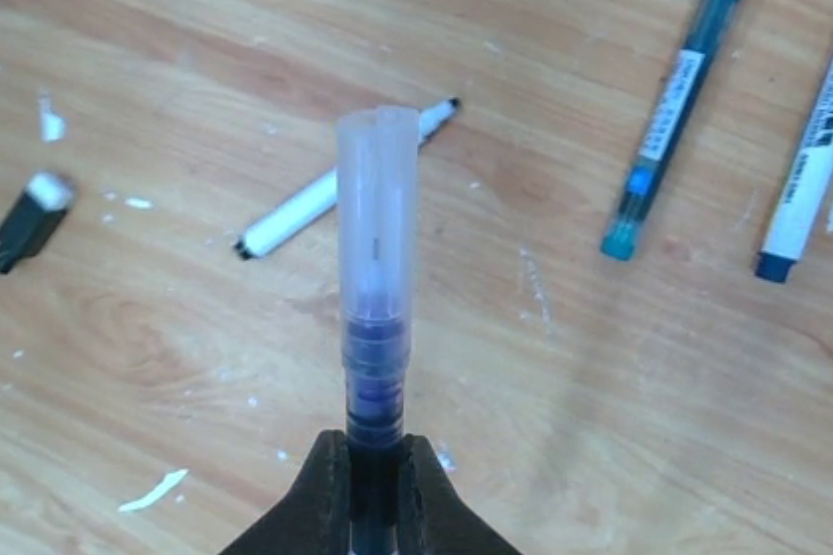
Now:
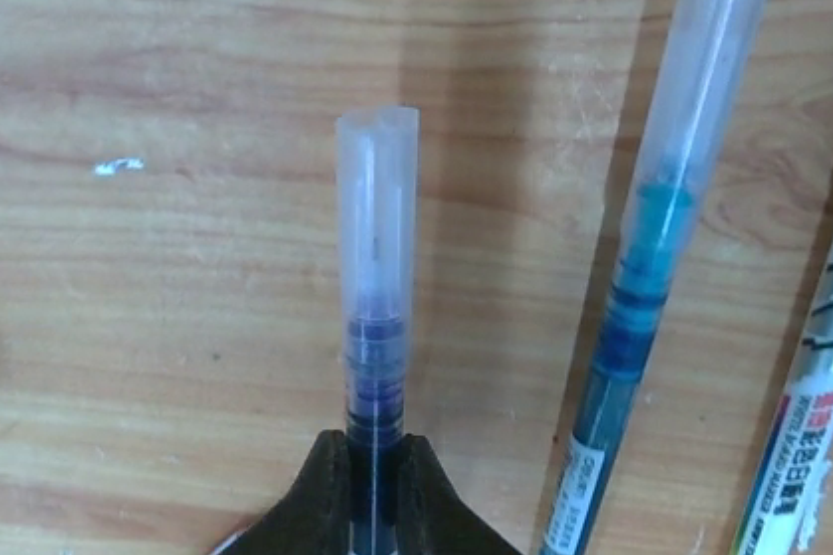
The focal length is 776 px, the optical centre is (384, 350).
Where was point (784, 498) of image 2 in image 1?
[825, 131]
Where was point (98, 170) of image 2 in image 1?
out of view
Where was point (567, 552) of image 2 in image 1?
[655, 156]
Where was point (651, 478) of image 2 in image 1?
[725, 131]
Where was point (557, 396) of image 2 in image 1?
[672, 39]
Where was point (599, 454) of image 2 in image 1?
[699, 56]
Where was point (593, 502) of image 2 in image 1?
[684, 108]
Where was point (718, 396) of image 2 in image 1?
[786, 61]
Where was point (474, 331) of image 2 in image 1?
out of view
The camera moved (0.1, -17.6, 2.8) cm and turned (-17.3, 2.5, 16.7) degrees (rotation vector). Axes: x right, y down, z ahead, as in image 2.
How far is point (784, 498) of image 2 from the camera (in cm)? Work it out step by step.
Same point in image 1: (825, 131)
Lens distortion: small
Corrected for the turn = (825, 131) rotated by (17.3, -2.5, -16.7) degrees = (724, -283)
Disparity in y = -283 - 498 = -781 px
Pixels from centre = -283 - 350 = -633 px
Depth = (focal length * move down - pixels from centre * move ahead) / disparity = (776 * (-17.6) - (-633) * 2.8) / (-781) = (-13657.6 - (-1772.4)) / (-781) = -11885.2 / (-781) = 15.2 cm
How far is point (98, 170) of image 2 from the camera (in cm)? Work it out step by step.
Same point in image 1: out of view, so can't triangulate
Depth ~ 13.5 cm
